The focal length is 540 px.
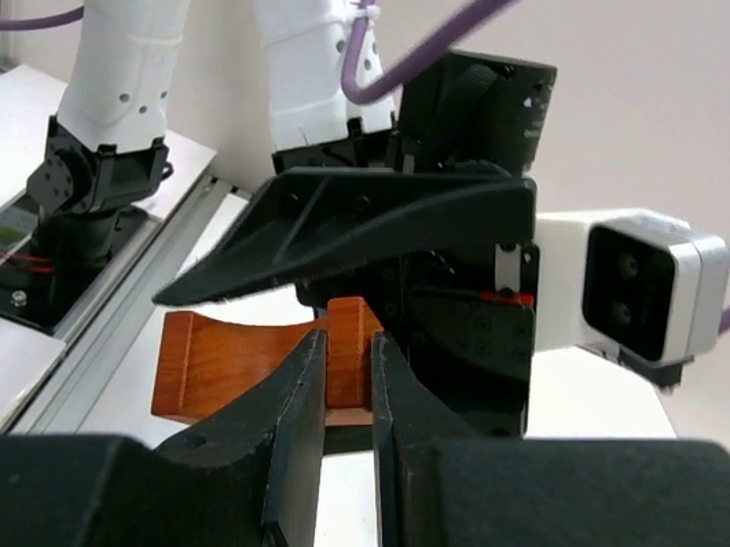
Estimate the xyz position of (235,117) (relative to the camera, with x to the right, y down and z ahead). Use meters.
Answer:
(-0.174, -0.210, 0.728)

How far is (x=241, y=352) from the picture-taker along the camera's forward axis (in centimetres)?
15.9

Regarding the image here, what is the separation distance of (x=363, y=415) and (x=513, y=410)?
9.1 cm

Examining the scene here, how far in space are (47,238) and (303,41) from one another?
324 millimetres

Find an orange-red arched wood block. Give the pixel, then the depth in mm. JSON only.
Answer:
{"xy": [242, 362], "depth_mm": 158}

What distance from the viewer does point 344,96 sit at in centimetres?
28.3

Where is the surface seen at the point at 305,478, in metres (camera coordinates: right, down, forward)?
(-0.010, 0.036, 0.094)

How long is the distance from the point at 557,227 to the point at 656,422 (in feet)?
2.260

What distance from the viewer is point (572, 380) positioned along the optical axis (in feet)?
2.419

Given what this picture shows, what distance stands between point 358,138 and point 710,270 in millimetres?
178

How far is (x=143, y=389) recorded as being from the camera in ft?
1.452

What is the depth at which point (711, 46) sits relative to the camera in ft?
2.038

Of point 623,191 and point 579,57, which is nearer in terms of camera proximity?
point 579,57

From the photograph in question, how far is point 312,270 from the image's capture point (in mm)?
170

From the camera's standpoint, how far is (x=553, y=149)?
0.712m

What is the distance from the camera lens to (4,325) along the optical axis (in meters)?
0.423

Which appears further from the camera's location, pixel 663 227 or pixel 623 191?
pixel 623 191

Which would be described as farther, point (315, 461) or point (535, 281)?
point (535, 281)
